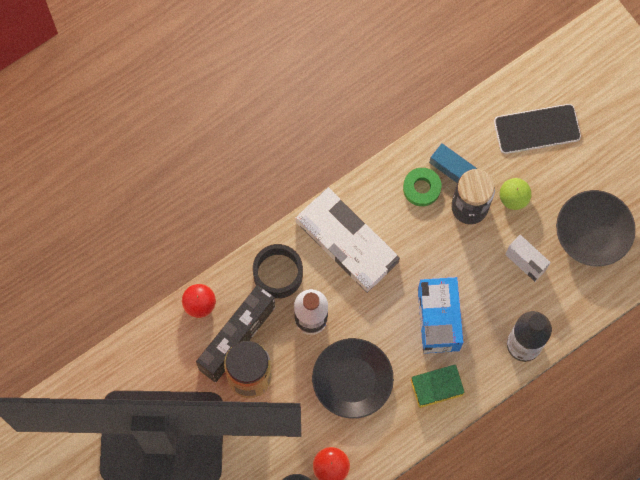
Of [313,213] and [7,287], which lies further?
[7,287]

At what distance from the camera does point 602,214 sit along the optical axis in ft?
10.54

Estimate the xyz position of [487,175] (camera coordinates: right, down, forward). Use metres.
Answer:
(0.303, -0.117, 3.096)

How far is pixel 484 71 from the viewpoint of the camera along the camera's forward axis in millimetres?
3996

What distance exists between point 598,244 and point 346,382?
0.54 metres

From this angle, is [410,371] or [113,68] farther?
[113,68]

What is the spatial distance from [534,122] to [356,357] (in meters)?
0.57

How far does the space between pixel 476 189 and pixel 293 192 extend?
89.6cm

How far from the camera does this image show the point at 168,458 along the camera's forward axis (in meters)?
3.08

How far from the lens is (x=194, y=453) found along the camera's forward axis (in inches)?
121.55

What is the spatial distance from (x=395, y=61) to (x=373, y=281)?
99.1 cm

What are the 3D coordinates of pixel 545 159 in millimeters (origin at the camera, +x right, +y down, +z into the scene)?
(428, -153, 3248)

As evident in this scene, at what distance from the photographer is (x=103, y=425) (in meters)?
2.95

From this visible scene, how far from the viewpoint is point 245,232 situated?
12.765 feet

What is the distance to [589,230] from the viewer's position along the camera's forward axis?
3207 mm

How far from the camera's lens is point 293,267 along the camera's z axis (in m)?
3.19

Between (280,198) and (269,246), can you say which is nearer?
(269,246)
